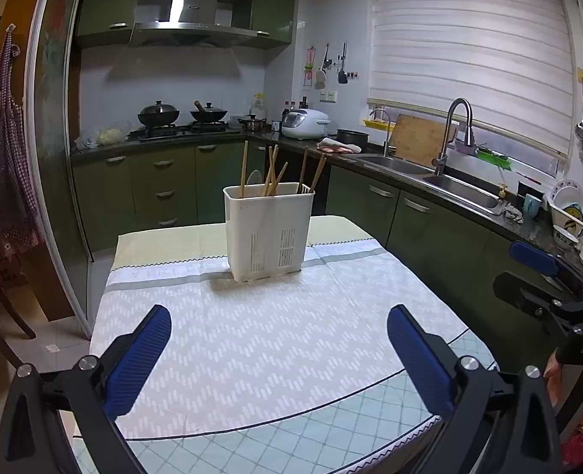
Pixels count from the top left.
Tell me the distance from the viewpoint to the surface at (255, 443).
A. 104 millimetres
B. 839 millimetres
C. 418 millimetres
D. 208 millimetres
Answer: D
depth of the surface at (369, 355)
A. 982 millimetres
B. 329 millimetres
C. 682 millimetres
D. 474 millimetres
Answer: B
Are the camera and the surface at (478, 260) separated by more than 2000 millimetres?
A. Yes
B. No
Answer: B
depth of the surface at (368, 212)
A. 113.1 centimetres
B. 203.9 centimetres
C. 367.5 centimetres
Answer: A
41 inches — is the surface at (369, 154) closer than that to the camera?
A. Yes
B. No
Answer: B
